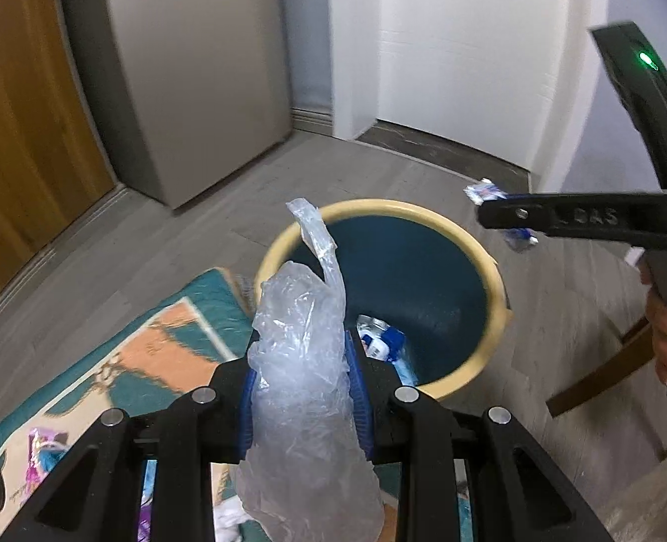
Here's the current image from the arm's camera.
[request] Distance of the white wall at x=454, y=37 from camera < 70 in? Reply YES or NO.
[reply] YES
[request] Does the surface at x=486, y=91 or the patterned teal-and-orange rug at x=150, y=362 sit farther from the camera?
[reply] the surface at x=486, y=91
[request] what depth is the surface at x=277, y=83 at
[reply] 86.4 cm
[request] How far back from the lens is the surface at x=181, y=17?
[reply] 46.7 cm
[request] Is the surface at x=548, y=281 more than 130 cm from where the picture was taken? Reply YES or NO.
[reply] NO
